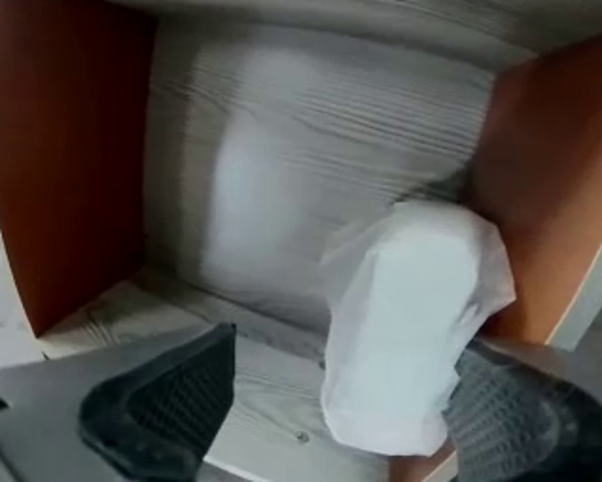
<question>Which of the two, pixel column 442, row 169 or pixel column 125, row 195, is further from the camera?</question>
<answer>Pixel column 125, row 195, by depth.</answer>
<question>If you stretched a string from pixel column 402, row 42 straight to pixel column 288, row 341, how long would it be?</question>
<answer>Just about 9.7 in.</answer>
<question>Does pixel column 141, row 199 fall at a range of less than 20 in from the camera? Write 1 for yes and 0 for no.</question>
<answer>1</answer>
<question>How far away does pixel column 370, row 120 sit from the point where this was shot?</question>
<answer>6.9 in, roughly.</answer>
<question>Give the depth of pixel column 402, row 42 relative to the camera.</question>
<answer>It's 5.5 in away.</answer>
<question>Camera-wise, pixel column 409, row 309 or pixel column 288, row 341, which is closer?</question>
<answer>Pixel column 409, row 309, it seems.</answer>
